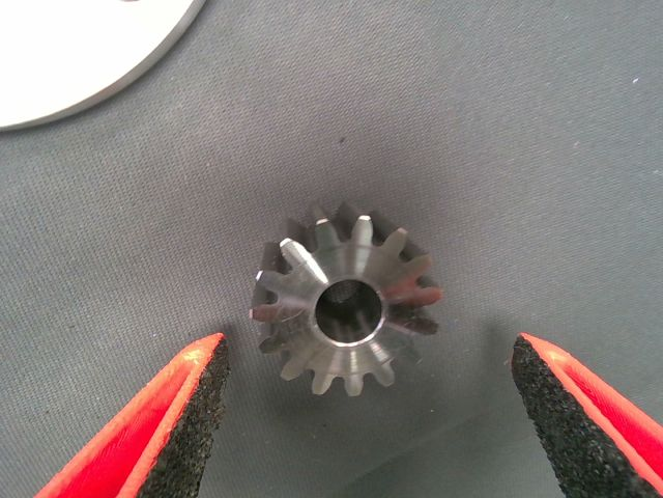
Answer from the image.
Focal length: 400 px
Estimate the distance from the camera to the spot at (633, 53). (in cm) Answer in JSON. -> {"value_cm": 10.6}
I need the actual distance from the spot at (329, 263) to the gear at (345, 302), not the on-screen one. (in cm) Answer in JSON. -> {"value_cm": 1.9}
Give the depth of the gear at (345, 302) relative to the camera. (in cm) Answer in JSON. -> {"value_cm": 10.5}
